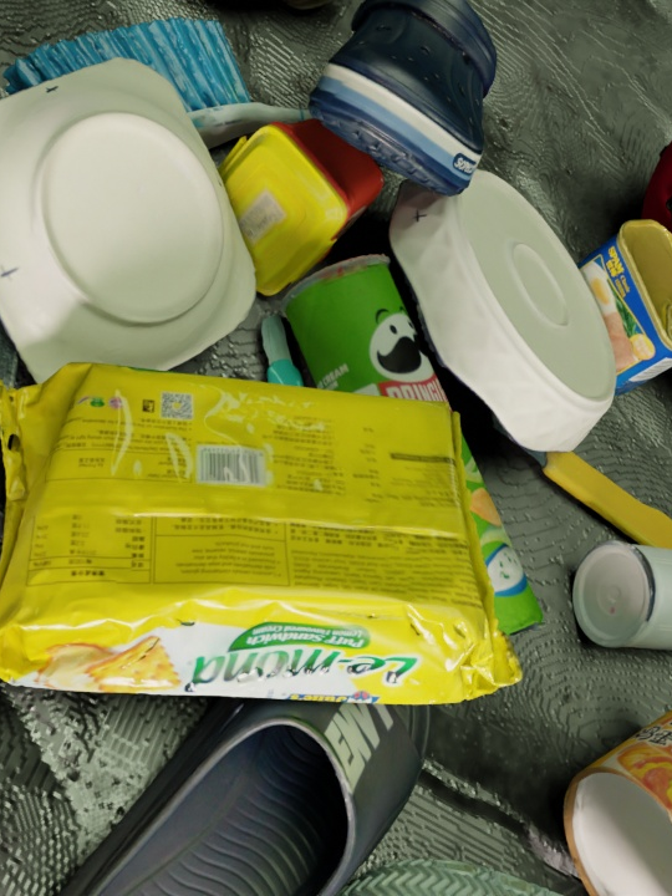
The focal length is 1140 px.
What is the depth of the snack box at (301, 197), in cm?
68.5
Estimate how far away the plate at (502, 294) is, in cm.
73.3
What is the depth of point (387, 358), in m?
0.627
